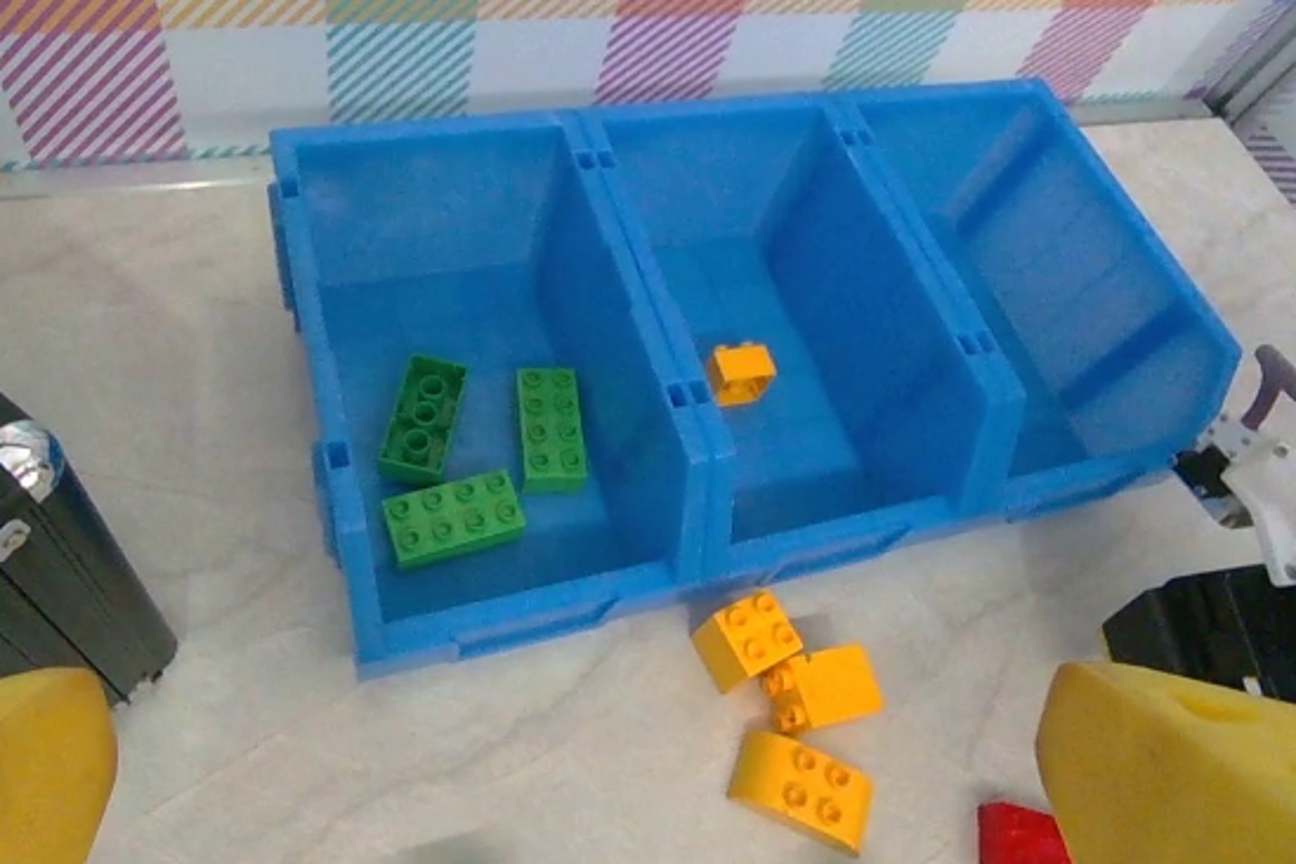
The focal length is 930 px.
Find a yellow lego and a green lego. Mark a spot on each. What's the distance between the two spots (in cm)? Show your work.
Yellow lego: at (784, 777), depth ~ 41.1 cm
Green lego: at (555, 459), depth ~ 46.9 cm
Gap across the image ~ 17.1 cm
Depth gap = 46.9 - 41.1 = 5.8 cm
Total distance = sqrt(gap across the image**2 + depth gap**2) = sqrt(17.1**2 + 5.8**2) = 18.1 cm
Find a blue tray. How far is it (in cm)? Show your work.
Location: (995, 350)
Edge pixels: (718, 101), (805, 570)
Span in the image = sqrt((805 - 718)**2 + (570 - 101)**2) = 477 px
Actual span ~ 24.6 cm
Distance from the camera = focal length * actual span / span in the image = 930 * 24.6 / 477 = 48.0 cm
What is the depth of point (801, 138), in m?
0.525
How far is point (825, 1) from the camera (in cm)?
61.0
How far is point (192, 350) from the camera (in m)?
0.489
